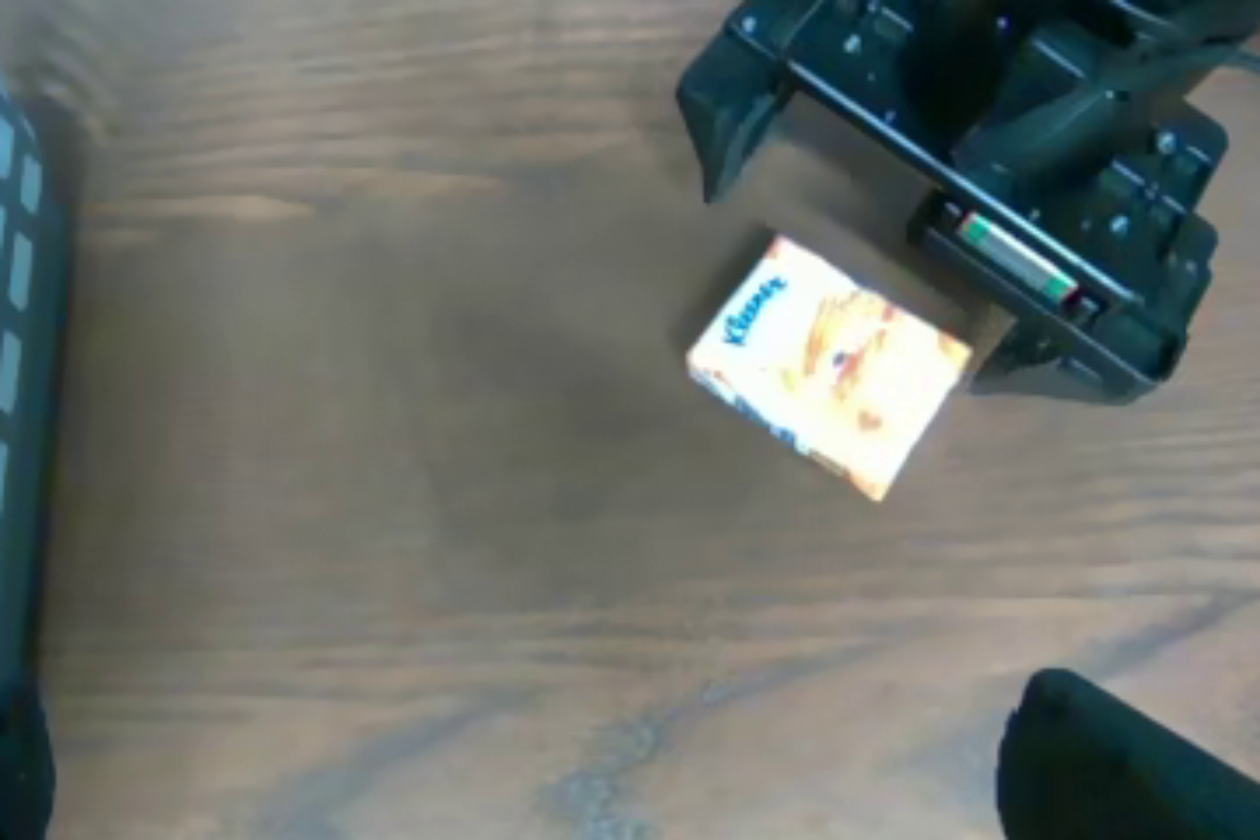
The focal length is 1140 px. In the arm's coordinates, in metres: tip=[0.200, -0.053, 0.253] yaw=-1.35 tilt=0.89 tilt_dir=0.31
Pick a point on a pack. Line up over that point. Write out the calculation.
Pack: at (831, 365)
Going straight down, the gripper lands at: (609, 816)
Gap right in the picture ~ 0.073 m
Gap up in the picture ~ 0.131 m
Picture right, in the arm's axes = (cos(yaw), sin(yaw)) = (cos(-1.35), sin(-1.35)) = (0.219, -0.976)
Picture up, in the arm's axes = (-sin(yaw), cos(yaw)) = (0.976, 0.219)
Move = gap right * picture right + gap up * picture up = 0.073 * (0.219, -0.976) + 0.131 * (0.976, 0.219) = (0.144, -0.043) m
Goal = tip + move = (0.200, -0.053) + (0.144, -0.043) = (0.344, -0.096) m
Length of the move = sqrt(0.144**2 + (-0.043)**2) = 0.150 m
Lined up before moving (within 0.02 m)? 0.150 >= 0.02, so no
